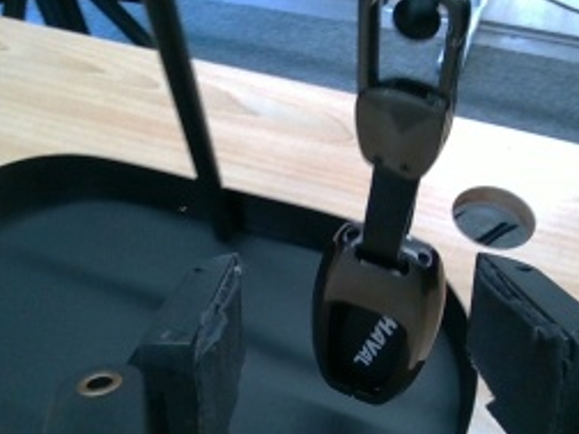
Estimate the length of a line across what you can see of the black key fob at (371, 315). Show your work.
Real size ≈ 4.2 cm
Edge pixels: (313, 300), (435, 332)
Size in pixels = √((435 − 313)² + (332 − 300)²) = 126 px
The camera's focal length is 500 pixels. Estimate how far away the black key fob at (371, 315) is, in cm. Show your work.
Distance from the camera = focal length × real size / size in pixels = 500 × 4.2 / 126 = 16.7 cm
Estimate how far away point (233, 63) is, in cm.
152.6
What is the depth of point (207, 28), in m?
1.64
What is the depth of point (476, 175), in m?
0.33
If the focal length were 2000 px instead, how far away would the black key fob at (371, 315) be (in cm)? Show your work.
Distance from the camera = focal length × real size / size in pixels = 2000 × 4.2 / 126 = 66.7 cm
